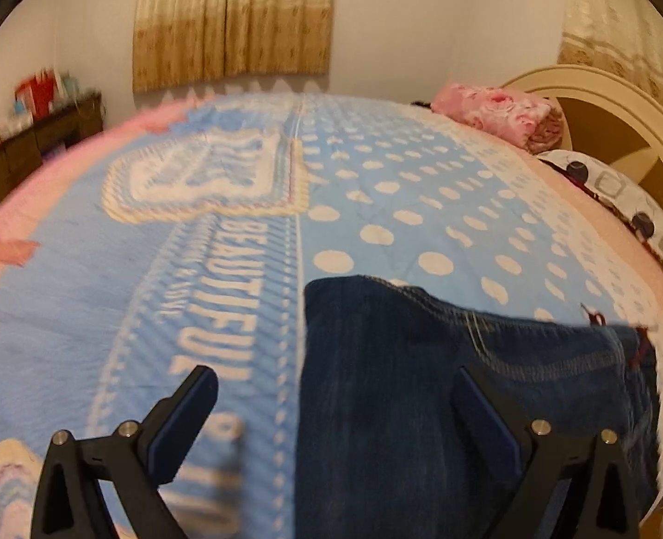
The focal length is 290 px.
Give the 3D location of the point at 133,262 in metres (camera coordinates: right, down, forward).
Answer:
(-0.180, -0.009, 0.211)

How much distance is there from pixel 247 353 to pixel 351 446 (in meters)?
0.083

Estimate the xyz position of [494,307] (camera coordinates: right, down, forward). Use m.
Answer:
(0.131, 0.029, 0.199)

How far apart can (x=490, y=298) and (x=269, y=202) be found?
0.785 feet

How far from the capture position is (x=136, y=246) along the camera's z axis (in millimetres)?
228

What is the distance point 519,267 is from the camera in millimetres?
247

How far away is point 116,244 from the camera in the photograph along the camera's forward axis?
0.746 ft

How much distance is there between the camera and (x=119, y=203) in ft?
0.925

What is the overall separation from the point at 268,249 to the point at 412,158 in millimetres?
335

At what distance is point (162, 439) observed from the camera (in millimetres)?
60

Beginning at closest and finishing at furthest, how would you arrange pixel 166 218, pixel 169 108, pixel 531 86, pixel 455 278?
pixel 455 278
pixel 166 218
pixel 169 108
pixel 531 86

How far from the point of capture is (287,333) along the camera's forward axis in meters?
0.173

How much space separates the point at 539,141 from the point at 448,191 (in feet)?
3.137

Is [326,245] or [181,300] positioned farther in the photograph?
[326,245]

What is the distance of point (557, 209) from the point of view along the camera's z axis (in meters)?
0.417

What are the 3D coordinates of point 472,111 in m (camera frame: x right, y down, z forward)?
(0.595, -0.684, 0.962)

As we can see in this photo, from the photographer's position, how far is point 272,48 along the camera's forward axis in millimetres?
1527

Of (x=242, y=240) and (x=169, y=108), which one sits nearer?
(x=242, y=240)

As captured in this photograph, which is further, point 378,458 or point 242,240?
point 242,240

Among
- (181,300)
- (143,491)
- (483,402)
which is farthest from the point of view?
(181,300)

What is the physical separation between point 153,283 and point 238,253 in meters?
0.078

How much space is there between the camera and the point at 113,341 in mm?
148

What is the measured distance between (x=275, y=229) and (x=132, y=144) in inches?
17.61
